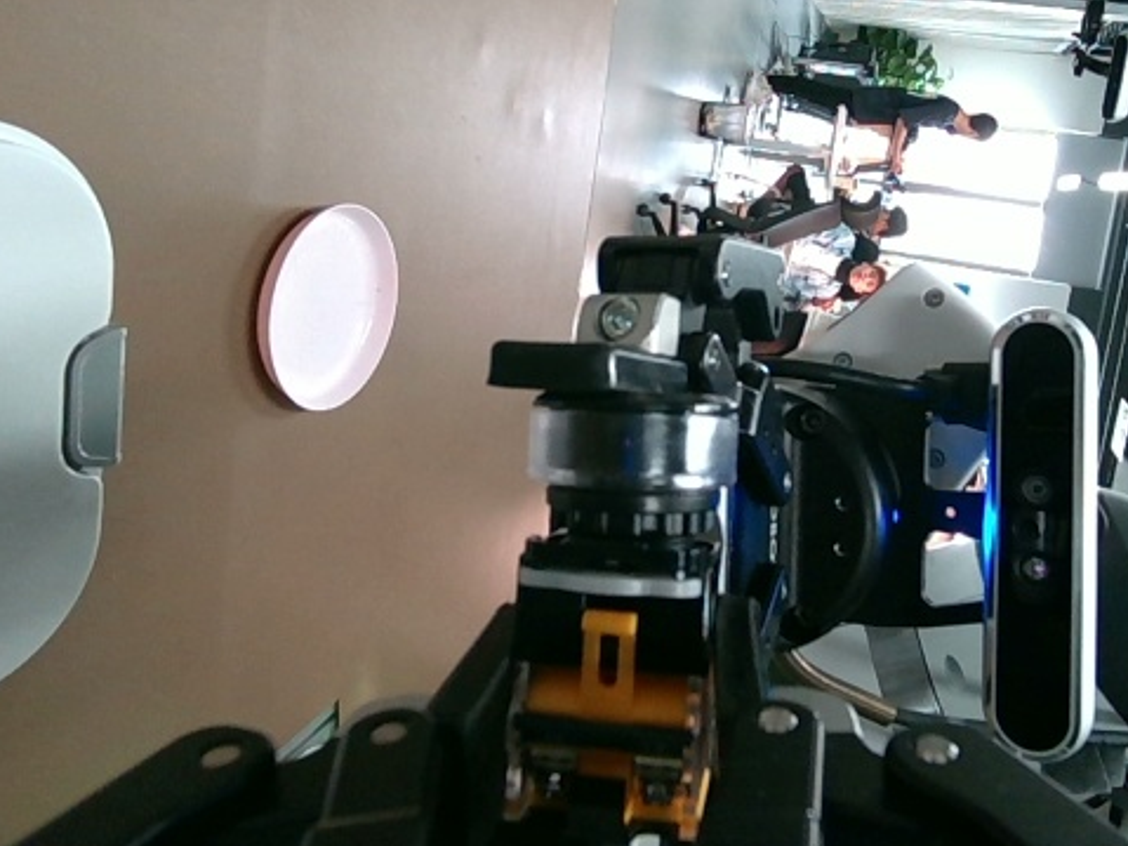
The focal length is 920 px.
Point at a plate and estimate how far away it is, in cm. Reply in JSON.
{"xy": [328, 302], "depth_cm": 82.4}
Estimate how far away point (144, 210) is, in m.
0.61
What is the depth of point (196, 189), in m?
0.65
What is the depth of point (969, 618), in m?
0.30
